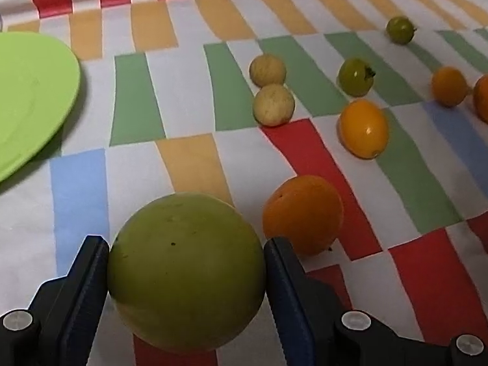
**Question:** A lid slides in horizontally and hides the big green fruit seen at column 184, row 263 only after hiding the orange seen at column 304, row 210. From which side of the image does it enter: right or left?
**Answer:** Right.

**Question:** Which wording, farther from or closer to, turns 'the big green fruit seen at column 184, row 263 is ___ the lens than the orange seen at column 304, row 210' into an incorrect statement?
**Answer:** Farther from.

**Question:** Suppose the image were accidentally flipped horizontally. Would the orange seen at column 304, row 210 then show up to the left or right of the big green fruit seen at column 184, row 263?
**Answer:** Left.

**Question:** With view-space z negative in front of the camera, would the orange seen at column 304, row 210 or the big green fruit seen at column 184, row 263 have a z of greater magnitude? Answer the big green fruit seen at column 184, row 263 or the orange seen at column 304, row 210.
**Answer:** The orange.

